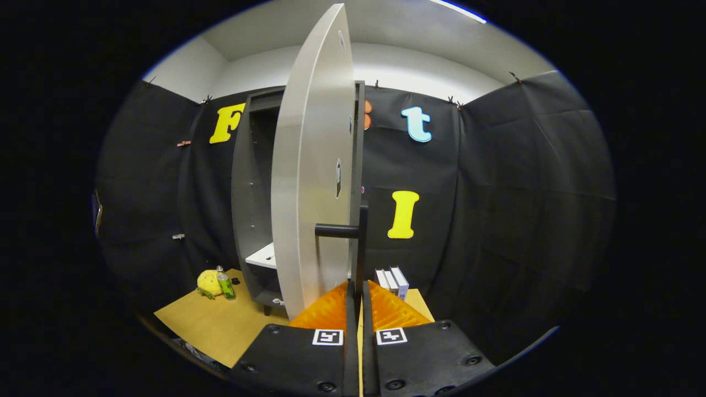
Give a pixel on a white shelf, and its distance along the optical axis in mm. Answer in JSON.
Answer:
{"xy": [262, 257], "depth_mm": 501}

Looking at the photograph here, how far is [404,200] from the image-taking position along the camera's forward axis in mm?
836

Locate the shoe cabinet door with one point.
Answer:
(311, 166)

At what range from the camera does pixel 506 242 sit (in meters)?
0.530

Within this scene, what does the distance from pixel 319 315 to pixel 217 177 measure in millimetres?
1063

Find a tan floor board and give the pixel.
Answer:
[220, 325]

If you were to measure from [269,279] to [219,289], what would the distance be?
11.49 inches

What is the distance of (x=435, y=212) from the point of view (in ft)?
2.808

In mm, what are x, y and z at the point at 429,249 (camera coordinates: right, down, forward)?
(386, 269, 888)

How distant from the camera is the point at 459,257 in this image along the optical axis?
799 mm

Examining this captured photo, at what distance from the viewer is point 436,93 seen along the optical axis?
0.778m

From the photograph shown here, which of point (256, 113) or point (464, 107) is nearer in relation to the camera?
point (256, 113)

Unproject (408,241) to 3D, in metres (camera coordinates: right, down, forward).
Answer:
(0.258, 0.209, 0.871)

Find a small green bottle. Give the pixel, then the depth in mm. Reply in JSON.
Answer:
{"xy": [225, 284], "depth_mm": 542}

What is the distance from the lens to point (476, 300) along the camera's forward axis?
0.604 metres

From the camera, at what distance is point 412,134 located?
789mm

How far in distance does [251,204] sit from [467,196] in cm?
93.6

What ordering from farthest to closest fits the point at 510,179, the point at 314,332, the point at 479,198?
the point at 479,198 > the point at 510,179 > the point at 314,332

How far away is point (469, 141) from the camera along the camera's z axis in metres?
0.750

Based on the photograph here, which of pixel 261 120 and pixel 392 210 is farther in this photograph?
pixel 392 210

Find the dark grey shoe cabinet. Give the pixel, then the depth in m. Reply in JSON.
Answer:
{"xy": [250, 193], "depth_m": 0.498}

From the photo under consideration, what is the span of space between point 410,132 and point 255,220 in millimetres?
795
